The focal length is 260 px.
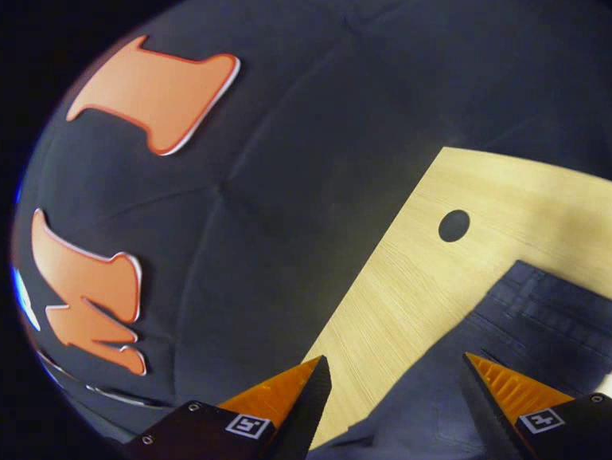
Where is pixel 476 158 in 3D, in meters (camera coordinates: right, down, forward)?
(0.271, -0.147, 0.341)

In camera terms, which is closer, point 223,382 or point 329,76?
point 329,76

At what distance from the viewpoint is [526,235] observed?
209mm

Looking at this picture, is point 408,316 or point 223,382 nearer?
point 408,316

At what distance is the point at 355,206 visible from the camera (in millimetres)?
412

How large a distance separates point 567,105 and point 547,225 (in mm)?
366

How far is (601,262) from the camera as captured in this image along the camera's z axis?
111mm

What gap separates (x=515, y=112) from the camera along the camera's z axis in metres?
0.32

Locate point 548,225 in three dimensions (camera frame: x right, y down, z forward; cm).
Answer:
(26.1, -1.5, 18.6)

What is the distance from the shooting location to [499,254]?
23.4 cm

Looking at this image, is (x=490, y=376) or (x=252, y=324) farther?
(x=252, y=324)

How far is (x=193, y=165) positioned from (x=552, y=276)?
17.34 inches

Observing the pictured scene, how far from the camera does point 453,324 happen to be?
24.9 centimetres

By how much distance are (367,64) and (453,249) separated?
14.03 inches

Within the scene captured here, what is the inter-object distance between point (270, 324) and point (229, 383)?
24.1 cm

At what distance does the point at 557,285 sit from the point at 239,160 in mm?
403

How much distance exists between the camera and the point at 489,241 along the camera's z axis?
0.26m

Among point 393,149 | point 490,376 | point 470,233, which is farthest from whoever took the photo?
point 393,149

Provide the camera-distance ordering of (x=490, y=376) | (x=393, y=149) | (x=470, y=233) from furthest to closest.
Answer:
(x=393, y=149) > (x=470, y=233) > (x=490, y=376)

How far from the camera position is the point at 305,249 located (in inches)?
16.18

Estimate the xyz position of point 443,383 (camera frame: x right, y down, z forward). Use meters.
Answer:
(0.143, 0.199, 0.208)

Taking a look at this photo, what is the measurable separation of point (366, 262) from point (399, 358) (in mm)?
222

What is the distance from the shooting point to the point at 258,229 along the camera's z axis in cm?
37.0
